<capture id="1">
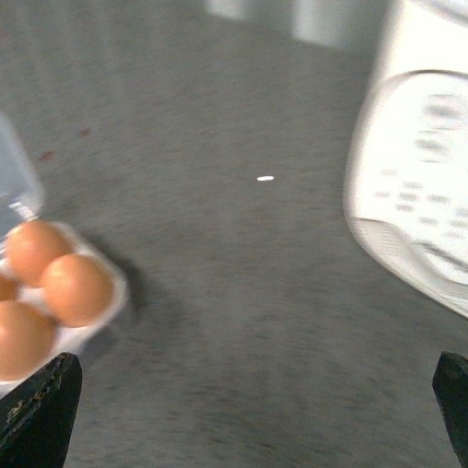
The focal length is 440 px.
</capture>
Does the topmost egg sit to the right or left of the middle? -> Left
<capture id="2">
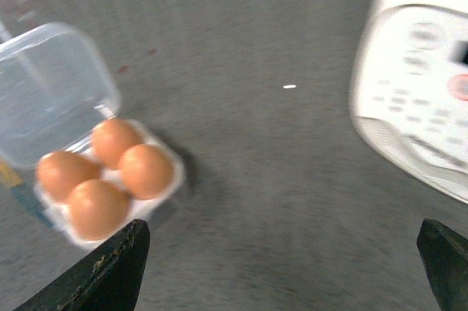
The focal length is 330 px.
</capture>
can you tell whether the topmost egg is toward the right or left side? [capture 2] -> Left
